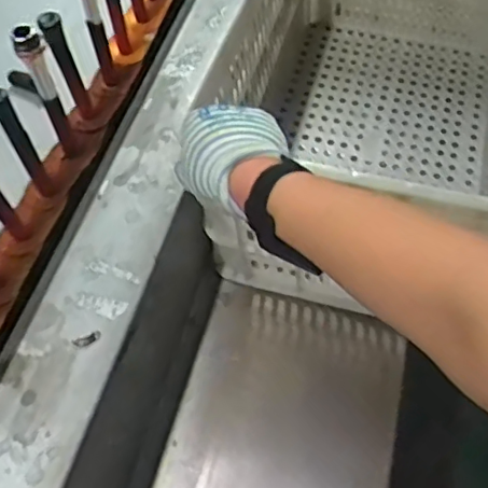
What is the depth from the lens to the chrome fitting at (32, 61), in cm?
55.1
